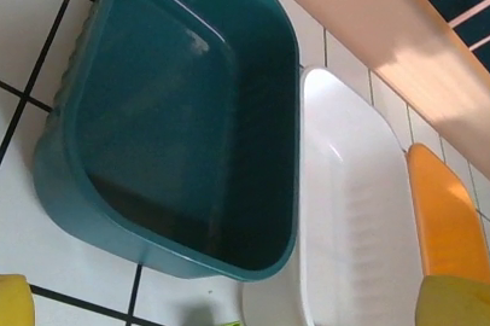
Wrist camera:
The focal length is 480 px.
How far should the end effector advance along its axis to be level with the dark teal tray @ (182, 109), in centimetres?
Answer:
26.0
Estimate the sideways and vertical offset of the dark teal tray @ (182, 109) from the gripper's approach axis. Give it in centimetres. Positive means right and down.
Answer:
[-2.8, 7.9]
